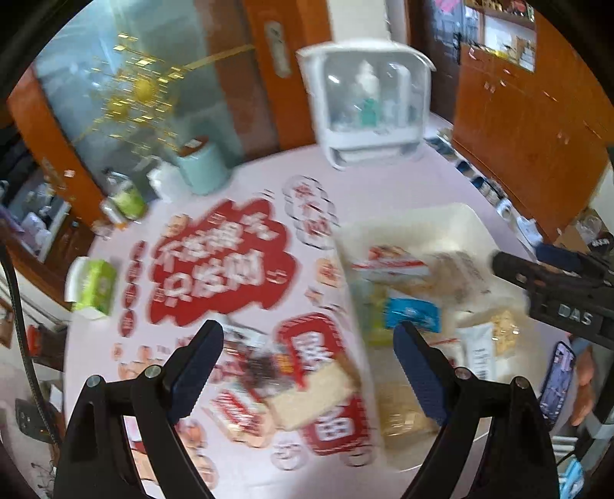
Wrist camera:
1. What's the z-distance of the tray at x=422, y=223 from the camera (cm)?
approximately 33.5 centimeters
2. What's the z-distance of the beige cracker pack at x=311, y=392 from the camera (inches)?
approximately 10.7 inches
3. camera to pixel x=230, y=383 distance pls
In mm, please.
approximately 304 millimeters
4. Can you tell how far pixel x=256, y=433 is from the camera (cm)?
approximately 25.7 centimeters
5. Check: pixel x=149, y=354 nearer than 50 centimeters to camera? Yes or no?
yes
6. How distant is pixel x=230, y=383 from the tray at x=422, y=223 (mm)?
approximately 383 millimeters
